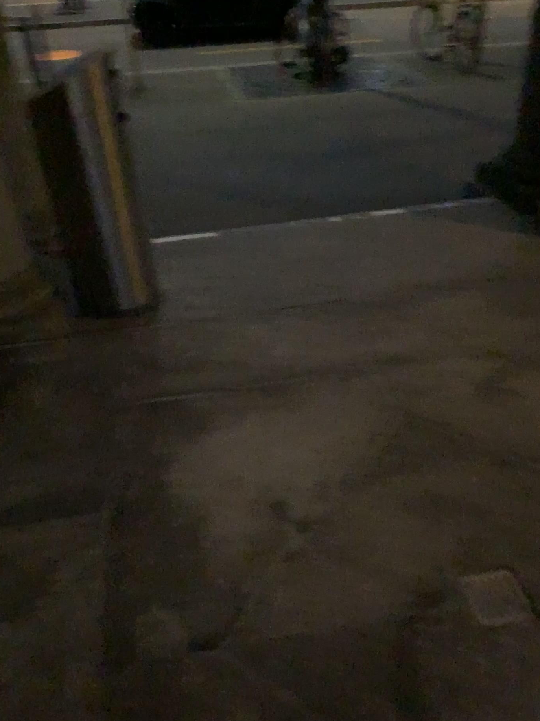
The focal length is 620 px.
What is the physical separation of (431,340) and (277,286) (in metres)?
0.79

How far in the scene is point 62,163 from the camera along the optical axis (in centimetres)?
236

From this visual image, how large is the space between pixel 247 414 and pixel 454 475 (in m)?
0.71

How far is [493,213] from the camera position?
3448mm

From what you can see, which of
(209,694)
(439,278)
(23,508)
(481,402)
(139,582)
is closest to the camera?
(209,694)

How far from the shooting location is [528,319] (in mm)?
2553

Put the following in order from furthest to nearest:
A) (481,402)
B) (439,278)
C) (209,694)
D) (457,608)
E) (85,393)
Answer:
(439,278)
(85,393)
(481,402)
(457,608)
(209,694)

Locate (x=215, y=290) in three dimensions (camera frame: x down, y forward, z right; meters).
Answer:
(-0.33, 2.91, -0.25)

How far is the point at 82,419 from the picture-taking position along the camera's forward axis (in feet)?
7.19

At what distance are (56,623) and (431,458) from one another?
1156 mm

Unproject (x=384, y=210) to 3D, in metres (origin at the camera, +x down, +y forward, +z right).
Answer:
(-0.89, 3.71, 0.68)

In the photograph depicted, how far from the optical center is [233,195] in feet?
14.2

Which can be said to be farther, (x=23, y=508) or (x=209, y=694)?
(x=23, y=508)

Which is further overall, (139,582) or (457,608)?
(139,582)

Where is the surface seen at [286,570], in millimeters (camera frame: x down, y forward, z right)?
(551, 1647, 43)

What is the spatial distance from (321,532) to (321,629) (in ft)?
0.96

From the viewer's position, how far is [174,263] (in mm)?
3163

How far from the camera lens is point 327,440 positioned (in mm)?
2047

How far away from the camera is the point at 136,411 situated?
2.21 meters

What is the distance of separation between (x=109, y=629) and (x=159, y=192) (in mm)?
3561

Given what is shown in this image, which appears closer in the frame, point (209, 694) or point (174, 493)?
point (209, 694)

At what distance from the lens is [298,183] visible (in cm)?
450

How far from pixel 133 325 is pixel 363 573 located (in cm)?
151
